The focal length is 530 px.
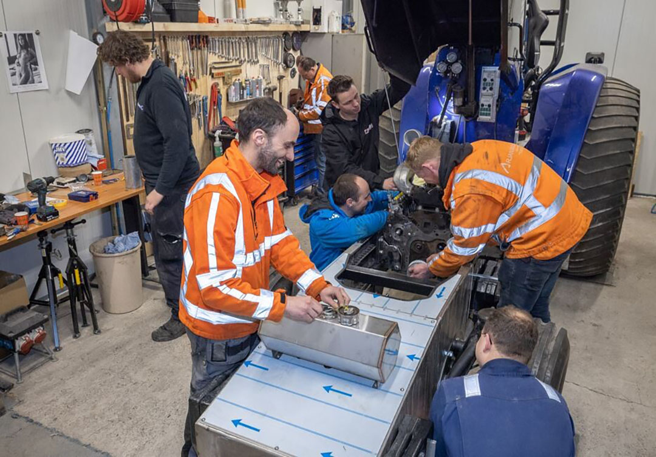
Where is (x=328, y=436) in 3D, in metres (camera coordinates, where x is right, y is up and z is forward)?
(0.00, -0.50, 1.28)

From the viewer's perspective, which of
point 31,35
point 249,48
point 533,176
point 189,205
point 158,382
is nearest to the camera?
point 189,205

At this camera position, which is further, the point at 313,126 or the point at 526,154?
the point at 313,126

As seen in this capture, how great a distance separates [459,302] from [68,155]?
108 inches

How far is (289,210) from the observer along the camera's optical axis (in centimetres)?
527

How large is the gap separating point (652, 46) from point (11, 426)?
610 cm

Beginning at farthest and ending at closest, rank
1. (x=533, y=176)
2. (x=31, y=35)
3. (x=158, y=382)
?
(x=31, y=35) → (x=158, y=382) → (x=533, y=176)

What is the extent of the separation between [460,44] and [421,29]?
0.20m

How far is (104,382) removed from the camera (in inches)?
108

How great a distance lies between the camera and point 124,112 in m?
3.74

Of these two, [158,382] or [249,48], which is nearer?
[158,382]

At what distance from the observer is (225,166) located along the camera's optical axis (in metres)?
1.59

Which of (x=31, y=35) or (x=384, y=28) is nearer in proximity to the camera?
(x=384, y=28)

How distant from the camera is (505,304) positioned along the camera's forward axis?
8.14ft

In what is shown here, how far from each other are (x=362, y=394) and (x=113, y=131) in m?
3.13

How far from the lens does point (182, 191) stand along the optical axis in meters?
3.05

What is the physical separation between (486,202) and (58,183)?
8.93 feet

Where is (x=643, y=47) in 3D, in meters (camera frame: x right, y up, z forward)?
(3.16, 1.82, 5.30)

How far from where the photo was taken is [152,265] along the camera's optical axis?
4051 mm

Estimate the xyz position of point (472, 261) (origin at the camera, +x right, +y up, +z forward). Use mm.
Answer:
(609, -137, 2236)

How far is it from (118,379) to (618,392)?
8.34 feet

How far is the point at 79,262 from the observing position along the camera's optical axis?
314cm

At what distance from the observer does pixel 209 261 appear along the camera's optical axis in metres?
1.51
